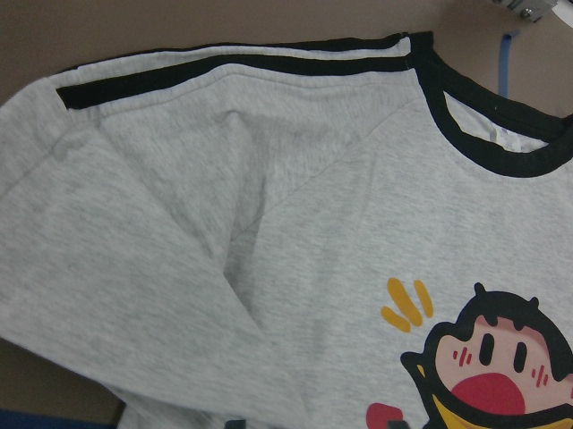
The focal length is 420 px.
- Where along the depth axis is point [209, 172], counting from the camera, in cm? Roughly is fine. Answer in a sentence.
- That's 24 cm.
- What's the 3D distance point [59, 290] to point [476, 137], in cm? Roughly is fine. Answer in a sentence.
- I'd say 29 cm.
- Measure the straight-line distance from point [209, 172] to point [12, 133]. (Unit: cm) Roughly is fine. Tell me briefly.
- Approximately 10 cm.
- How far away from the viewer does point [423, 37] sit, in cm? Roughly is fine. Answer in a sentence.
- The camera is 32 cm from point [423, 37].
- Assess if point [12, 133] is at a larger distance from the camera than point [139, 56]. Write 1 for yes and 0 for no.
- 0
- Depth to point [59, 290], please. (Unit: cm) Roughly is fine. Answer in a sentence.
- That's 19 cm.
- Which sits in front relative to the camera, point [476, 137] or point [246, 119]? Tell me briefly.
- Closer: point [246, 119]
- Point [423, 37] to point [139, 56], how far, in cm? Roughly is fine. Answer in a sentence.
- My estimate is 21 cm.
